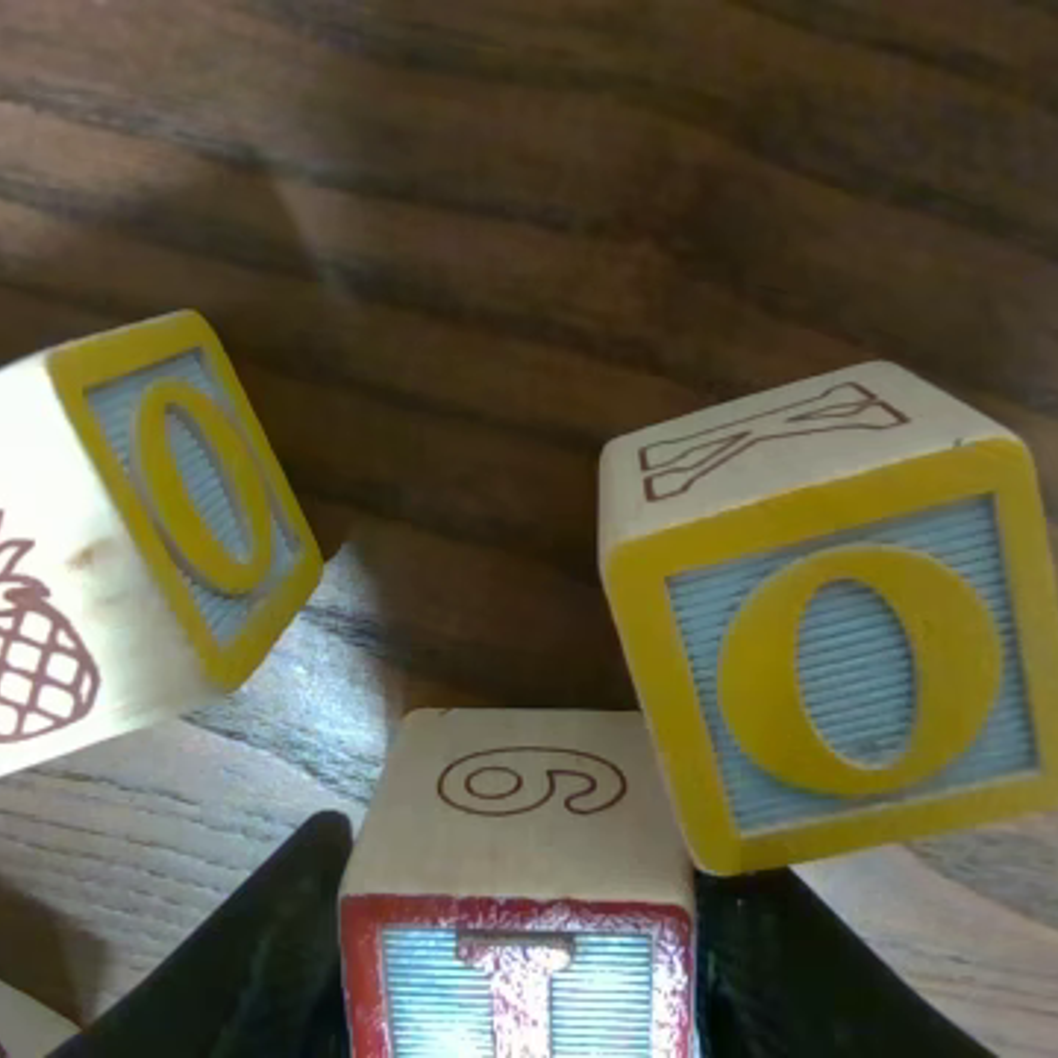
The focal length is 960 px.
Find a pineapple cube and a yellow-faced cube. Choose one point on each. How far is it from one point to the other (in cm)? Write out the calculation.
Pineapple cube: pixel (39, 559), depth ≈ 7.0 cm
Yellow-faced cube: pixel (821, 524), depth ≈ 6.5 cm
Difference in the image plane ≈ 5.6 cm
Depth difference = 7.0 − 6.5 = 0.5 cm
Straight-line distance = √(difference in the image plane² + depth difference²) = √(5.6² + 0.5²) = 5.6 cm
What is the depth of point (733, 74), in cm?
8.3
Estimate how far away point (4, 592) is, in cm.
7.1
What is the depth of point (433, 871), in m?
0.078
